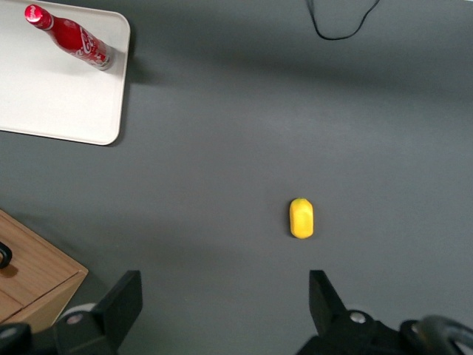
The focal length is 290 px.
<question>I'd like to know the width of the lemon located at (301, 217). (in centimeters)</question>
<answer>about 4.5 cm</answer>
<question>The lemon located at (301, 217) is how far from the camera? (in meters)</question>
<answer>about 0.551 m</answer>
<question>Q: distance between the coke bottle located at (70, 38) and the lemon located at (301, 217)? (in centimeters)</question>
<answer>about 49.8 cm</answer>
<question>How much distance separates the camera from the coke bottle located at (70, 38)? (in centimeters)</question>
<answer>about 44.1 cm</answer>
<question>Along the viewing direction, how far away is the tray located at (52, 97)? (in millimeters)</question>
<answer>about 588 mm</answer>
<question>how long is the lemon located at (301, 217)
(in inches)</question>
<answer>about 3.2 in</answer>
